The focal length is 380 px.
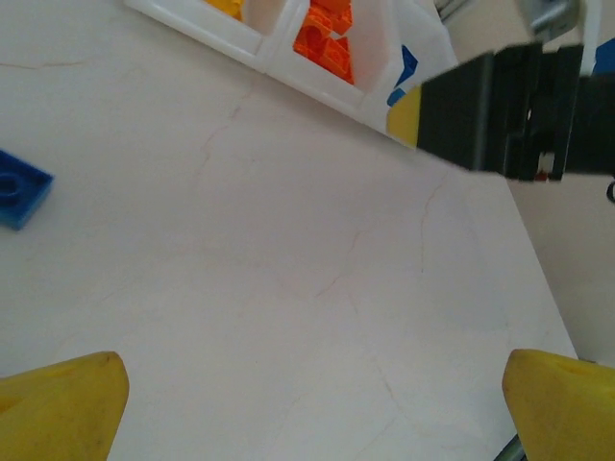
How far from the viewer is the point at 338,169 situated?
398 mm

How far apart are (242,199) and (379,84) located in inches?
7.57

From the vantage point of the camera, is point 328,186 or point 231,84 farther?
point 328,186

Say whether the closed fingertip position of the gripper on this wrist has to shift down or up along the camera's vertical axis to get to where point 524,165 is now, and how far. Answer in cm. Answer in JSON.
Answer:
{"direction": "up", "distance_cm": 7.2}

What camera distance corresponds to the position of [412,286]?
16.09 inches

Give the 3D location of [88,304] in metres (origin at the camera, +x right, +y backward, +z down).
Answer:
(-0.131, -0.224, 0.045)

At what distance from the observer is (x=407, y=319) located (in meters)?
0.388

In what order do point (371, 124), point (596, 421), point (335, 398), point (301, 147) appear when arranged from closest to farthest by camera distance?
point (596, 421) < point (335, 398) < point (301, 147) < point (371, 124)

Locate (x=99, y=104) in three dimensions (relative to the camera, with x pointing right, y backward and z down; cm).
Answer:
(-14.9, -26.8, -9.0)

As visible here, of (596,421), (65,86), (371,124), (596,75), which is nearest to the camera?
(596,421)

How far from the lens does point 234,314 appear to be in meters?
0.278

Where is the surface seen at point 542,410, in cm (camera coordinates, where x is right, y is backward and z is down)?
(4.9, -7.9, 3.8)

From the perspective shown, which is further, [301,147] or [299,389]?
[301,147]

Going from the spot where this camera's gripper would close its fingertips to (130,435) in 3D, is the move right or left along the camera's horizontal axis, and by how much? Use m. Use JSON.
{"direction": "left", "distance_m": 0.104}

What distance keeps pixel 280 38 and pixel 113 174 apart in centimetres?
18.3

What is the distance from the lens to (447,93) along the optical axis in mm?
196

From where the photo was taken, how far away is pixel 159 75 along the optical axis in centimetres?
30.5

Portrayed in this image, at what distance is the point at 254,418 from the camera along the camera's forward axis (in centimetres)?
26.1

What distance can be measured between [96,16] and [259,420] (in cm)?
32.6

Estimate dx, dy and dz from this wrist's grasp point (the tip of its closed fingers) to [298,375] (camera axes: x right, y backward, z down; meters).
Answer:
(-0.009, -0.199, 0.078)

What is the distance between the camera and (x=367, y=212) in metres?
0.404

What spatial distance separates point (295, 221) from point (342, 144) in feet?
0.410

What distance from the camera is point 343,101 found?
38.4cm

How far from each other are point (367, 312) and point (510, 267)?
319mm

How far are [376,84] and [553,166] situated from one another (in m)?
0.237

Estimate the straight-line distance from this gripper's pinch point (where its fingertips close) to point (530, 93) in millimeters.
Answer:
171

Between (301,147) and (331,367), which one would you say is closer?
(331,367)
